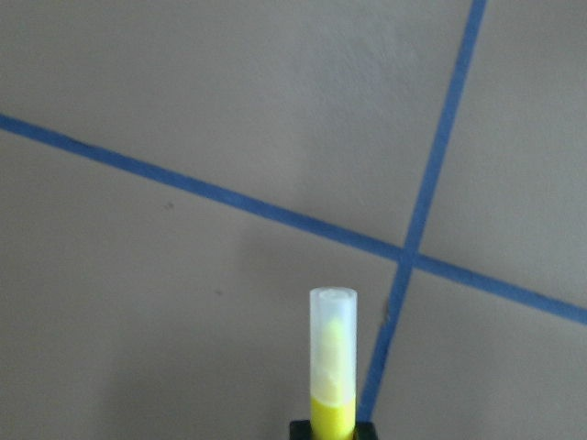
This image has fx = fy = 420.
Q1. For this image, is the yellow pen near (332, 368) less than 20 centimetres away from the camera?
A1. yes

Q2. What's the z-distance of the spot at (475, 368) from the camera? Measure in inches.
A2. Somewhere near 11.4 inches.

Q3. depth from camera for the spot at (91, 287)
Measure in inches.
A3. Somewhere near 11.6 inches.

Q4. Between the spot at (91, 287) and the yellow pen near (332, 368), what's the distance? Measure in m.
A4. Just about 0.213 metres.

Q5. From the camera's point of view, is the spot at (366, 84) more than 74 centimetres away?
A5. no

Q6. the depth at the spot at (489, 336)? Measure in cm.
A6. Estimated at 29.2 centimetres.

